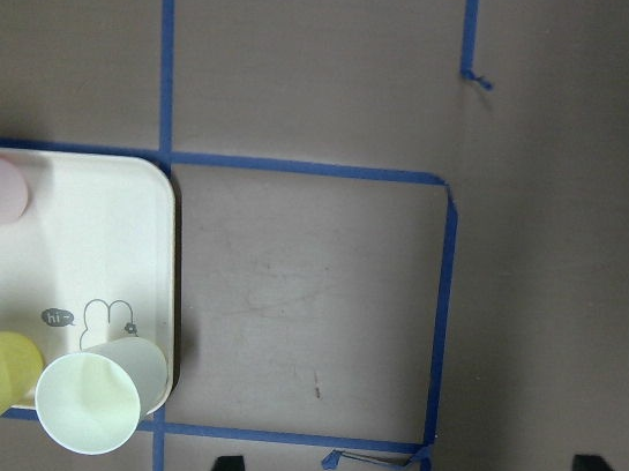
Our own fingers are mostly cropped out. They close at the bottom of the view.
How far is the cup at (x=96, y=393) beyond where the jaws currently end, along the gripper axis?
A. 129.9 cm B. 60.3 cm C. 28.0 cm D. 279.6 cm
C
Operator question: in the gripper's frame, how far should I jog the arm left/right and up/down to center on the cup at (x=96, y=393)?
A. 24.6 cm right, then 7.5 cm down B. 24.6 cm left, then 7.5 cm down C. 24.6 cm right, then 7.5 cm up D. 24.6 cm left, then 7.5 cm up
B
